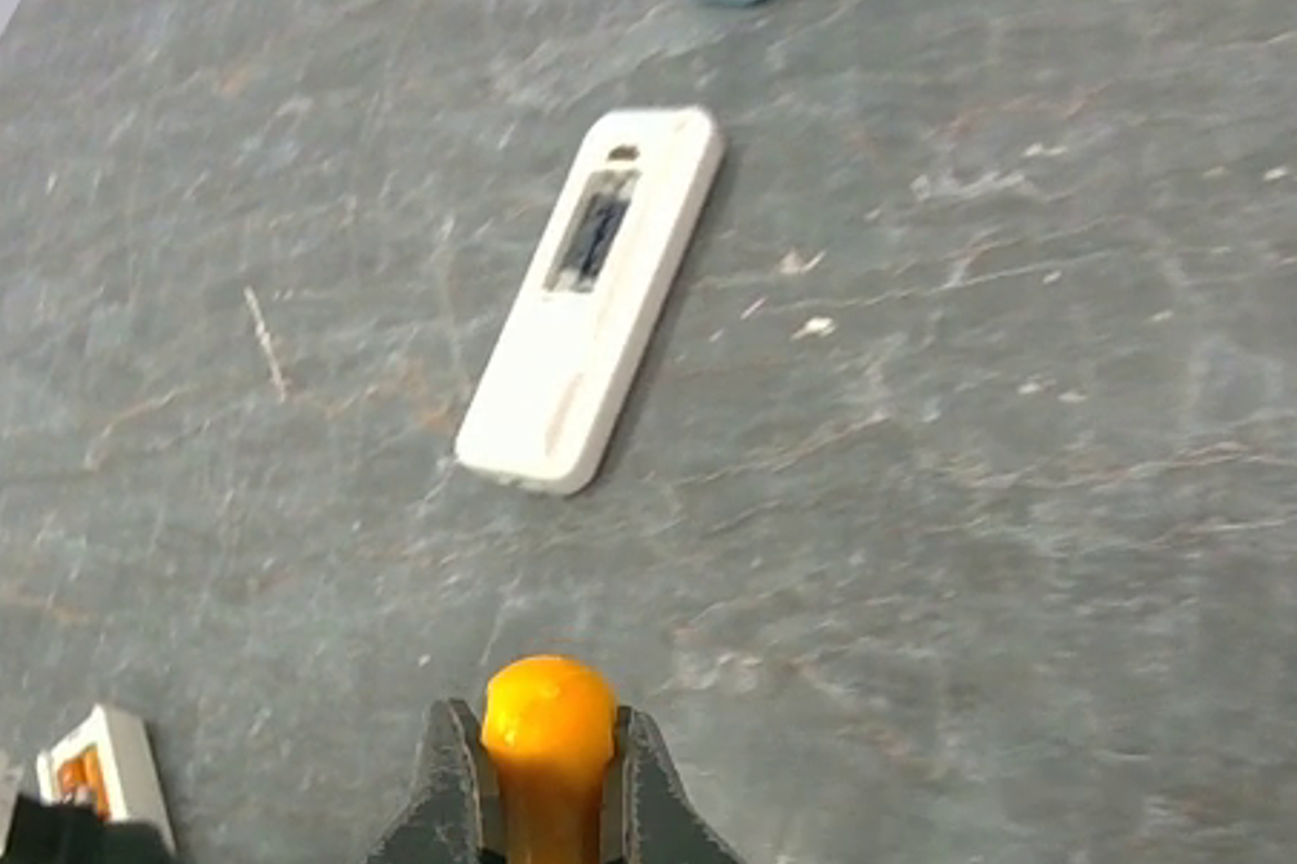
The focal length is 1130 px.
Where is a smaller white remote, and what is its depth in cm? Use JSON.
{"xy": [595, 288], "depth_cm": 34.1}
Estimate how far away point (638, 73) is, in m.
0.40
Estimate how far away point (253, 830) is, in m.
0.36
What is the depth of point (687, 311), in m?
0.35
